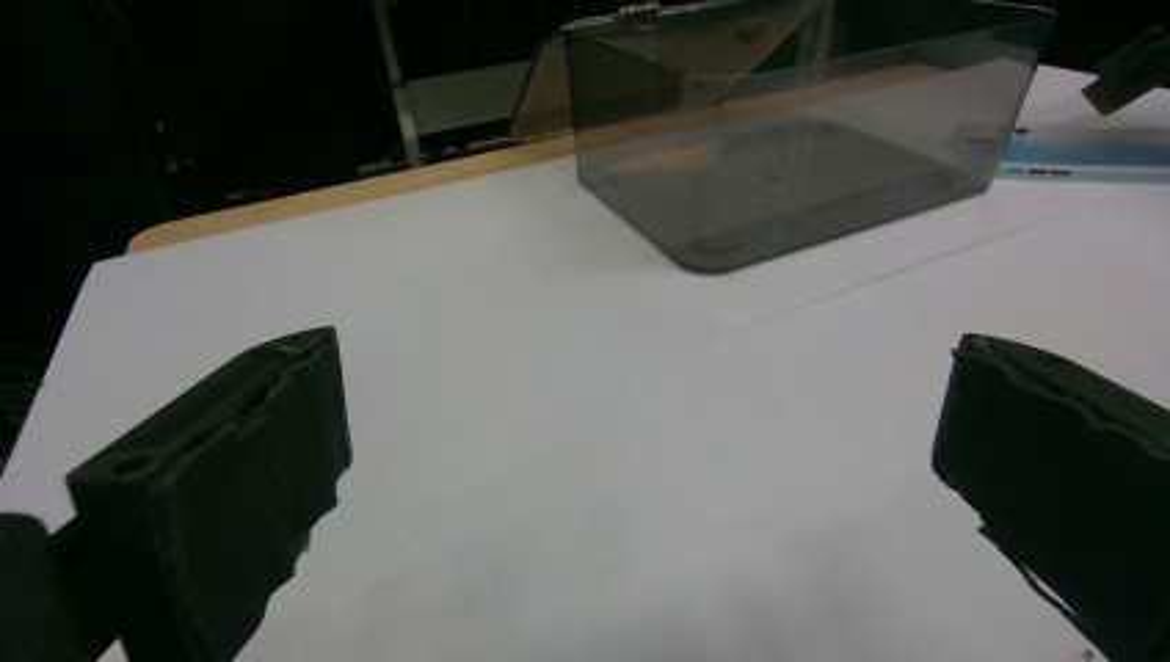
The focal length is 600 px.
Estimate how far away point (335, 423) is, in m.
0.08
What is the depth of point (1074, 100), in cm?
49.1
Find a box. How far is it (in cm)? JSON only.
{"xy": [790, 119], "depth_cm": 27.4}
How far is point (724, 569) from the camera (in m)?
0.18
